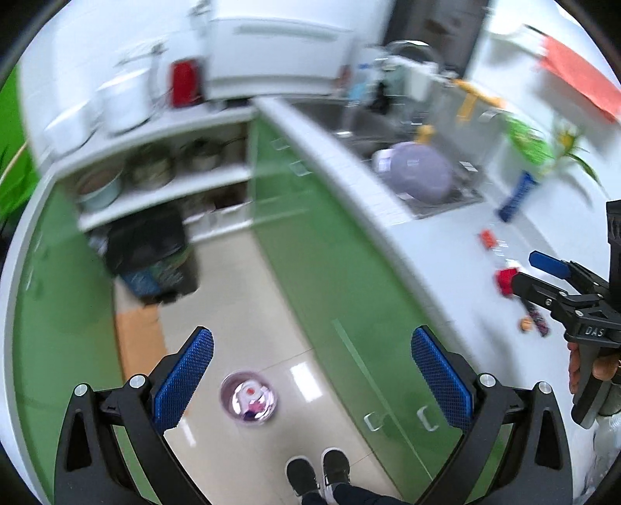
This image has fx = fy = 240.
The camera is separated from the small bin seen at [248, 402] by 0.846 m.
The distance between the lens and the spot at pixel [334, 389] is 0.971 m.
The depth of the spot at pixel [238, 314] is 1.117 m.
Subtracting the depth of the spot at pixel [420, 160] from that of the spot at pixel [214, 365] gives 0.438 m.
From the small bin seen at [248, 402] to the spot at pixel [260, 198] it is 0.908 m.
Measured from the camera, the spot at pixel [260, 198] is 1.067 m away.
